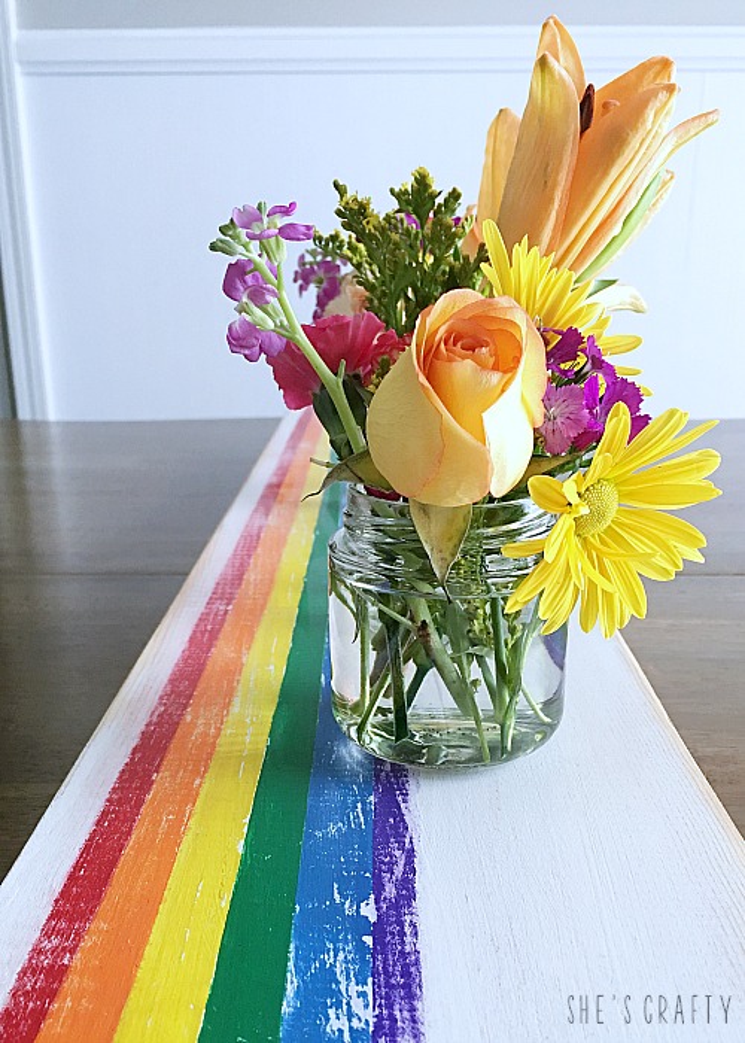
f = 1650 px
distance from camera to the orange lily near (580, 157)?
0.548 metres
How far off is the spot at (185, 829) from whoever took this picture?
0.566 metres
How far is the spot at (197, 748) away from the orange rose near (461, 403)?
0.196 metres
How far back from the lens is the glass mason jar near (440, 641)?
0.579 metres
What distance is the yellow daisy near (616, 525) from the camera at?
0.541 metres
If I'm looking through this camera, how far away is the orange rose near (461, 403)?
0.501 metres
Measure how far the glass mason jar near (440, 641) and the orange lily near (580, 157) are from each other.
0.172 metres
